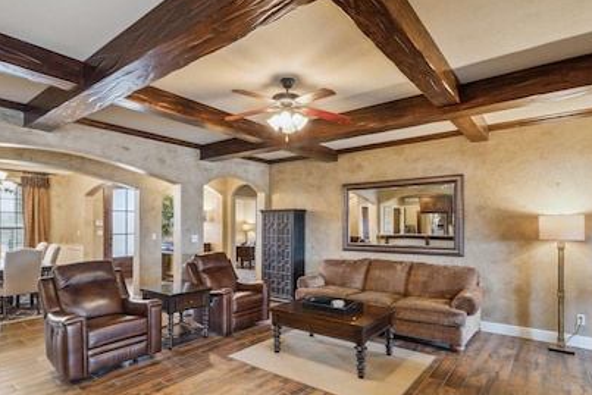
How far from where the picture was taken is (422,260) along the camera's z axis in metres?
5.19

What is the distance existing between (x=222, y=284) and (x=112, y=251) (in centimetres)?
501

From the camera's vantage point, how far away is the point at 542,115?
414 cm

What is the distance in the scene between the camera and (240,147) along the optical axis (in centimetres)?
528

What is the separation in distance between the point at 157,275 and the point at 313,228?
117 inches

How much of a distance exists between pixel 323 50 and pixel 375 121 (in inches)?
57.3

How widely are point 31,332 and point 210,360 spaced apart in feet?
9.21

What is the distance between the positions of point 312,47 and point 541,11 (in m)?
1.44

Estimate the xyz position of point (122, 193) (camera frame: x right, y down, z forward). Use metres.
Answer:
(-4.36, -0.05, 8.92)

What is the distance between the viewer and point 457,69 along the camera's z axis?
303 cm

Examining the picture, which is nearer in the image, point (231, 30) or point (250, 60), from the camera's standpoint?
point (231, 30)

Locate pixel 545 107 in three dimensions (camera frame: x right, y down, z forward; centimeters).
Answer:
(279, -97, 392)

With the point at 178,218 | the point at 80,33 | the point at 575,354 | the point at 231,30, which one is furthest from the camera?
the point at 178,218

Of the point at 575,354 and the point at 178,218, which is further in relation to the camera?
the point at 178,218

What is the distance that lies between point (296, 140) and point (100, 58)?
7.92 ft

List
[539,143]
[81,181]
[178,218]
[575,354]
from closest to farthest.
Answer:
[575,354]
[539,143]
[178,218]
[81,181]

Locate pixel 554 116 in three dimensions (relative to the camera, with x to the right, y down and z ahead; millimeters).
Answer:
(3067, -930, 4151)

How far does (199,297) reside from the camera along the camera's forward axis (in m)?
4.29

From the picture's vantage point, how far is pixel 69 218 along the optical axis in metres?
8.33

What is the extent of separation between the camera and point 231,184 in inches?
366

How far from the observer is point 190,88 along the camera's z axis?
11.5 ft

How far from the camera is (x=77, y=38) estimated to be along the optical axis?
102 inches
